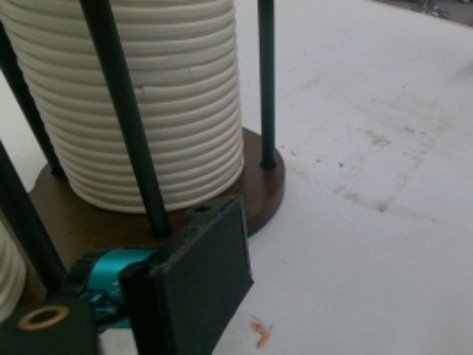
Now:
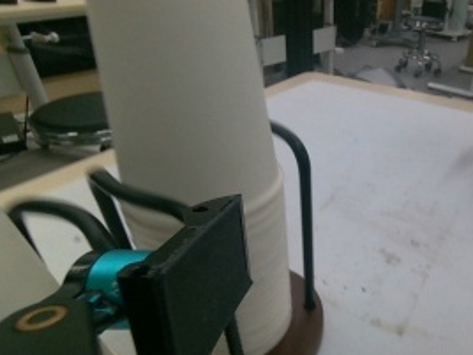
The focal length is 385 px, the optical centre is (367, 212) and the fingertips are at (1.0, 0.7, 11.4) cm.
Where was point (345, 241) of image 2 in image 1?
[324, 118]
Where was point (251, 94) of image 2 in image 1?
out of view
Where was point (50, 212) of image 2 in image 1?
out of view
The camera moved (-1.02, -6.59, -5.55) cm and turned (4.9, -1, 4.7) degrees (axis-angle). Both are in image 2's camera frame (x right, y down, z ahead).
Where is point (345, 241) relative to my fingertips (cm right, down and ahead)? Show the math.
In image 1: (324, 118)
Lens distortion: small
Without the rotation = (324, 118) rotated by (-4.9, 1, -4.7) degrees = (325, 156)
Parallax in y = 156 - 241 = -85 px
Pixels from centre = 156 - 212 = -56 px
Depth = (focal length · move down - pixels from centre · move ahead) / parallax = (385 · (-6.59) - (-56) · (-5.55)) / (-85) = (-2537.15 - 310.8) / (-85) = -2847.95 / (-85) = 33.5 cm
Right of the camera = (x - centre x) · depth / focal length = (345 - 367) · 33.5 / 385 = -1.9 cm
Down from the camera = (y - centre y) · depth / focal length = (241 - 212) · 33.5 / 385 = 2.5 cm
Offset = (right, down, depth) - fingertips = (-1.9, 2.5, 33.5) - (1.0, 0.7, 11.4) = (-2.9, 1.8, 22.1) cm
Between the fingers? no
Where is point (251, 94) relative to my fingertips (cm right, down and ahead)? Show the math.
In image 1: out of view, so can't triangulate
Depth ≈ 15.8 cm
Right of the camera = (x - centre x) · depth / focal length = (251 - 367) · 15.8 / 385 = -4.8 cm
Down from the camera = (y - centre y) · depth / focal length = (94 - 212) · 15.8 / 385 = -4.8 cm
Offset = (right, down, depth) - fingertips = (-4.8, -4.8, 15.8) - (1.0, 0.7, 11.4) = (-5.8, -5.5, 4.4) cm
Between the fingers? no
